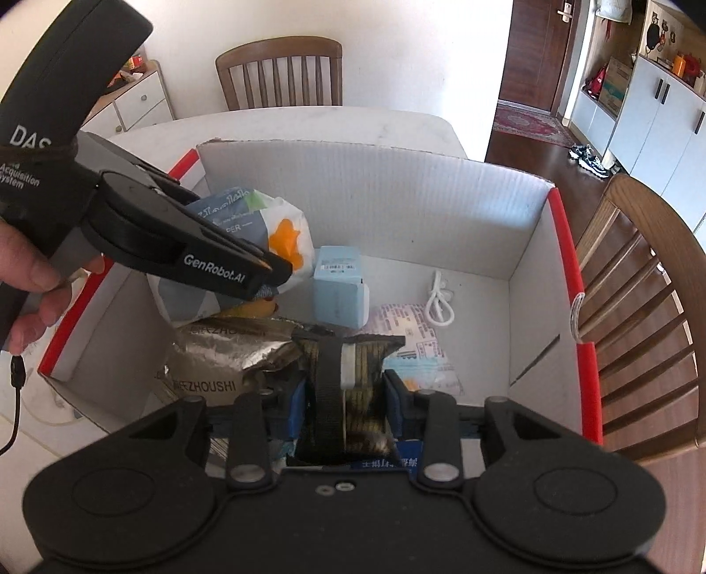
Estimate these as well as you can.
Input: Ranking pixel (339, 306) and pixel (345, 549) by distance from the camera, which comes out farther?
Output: Pixel (339, 306)
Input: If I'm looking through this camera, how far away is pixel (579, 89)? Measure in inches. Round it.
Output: 68 in
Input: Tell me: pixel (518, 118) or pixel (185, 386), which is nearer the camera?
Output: Pixel (185, 386)
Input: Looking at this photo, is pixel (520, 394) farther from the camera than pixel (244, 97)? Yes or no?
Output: No
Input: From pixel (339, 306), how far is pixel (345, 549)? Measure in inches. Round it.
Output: 6 in
